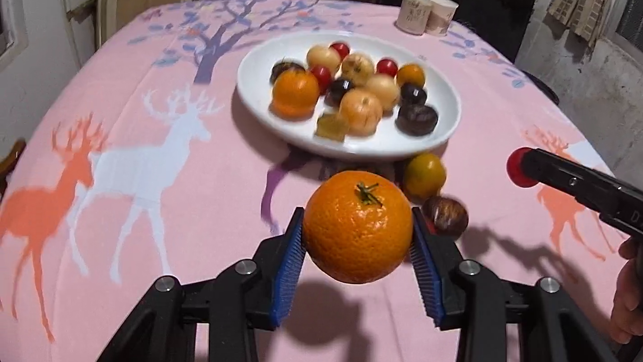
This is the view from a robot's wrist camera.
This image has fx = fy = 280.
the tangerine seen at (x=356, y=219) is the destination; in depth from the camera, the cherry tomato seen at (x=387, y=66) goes closer
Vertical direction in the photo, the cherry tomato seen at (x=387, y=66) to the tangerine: down.
